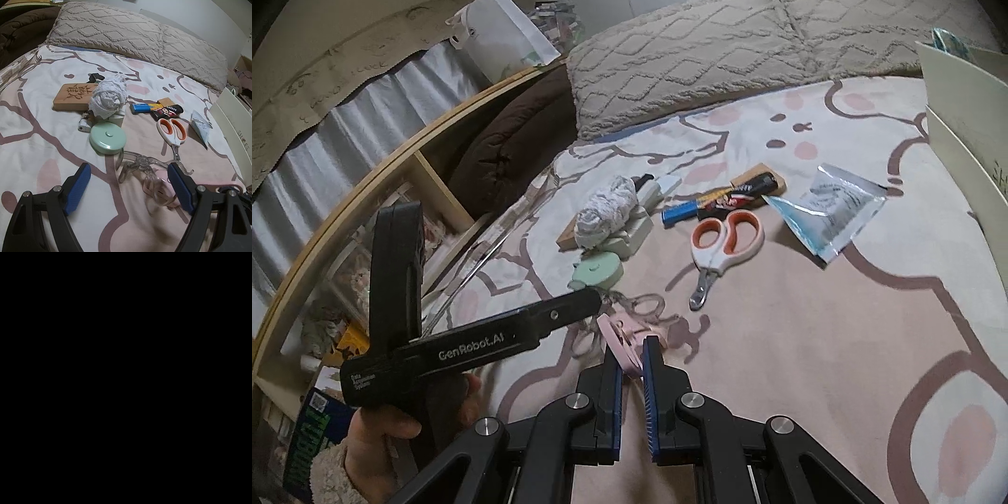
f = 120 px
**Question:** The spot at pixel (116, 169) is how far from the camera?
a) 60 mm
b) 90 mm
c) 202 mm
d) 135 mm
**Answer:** d)

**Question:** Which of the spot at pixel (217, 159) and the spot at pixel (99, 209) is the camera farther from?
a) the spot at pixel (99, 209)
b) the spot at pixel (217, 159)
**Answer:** b)

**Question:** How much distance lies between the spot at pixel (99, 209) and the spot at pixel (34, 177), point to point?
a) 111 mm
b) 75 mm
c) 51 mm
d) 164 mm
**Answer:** b)

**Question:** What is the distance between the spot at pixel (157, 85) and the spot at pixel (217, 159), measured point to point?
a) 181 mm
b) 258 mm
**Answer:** b)

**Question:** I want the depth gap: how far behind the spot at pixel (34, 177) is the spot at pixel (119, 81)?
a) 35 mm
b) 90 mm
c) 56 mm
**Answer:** b)

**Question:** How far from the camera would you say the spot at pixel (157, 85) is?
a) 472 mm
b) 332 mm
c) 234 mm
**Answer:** b)

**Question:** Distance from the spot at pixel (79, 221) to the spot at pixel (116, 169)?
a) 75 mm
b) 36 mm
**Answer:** a)

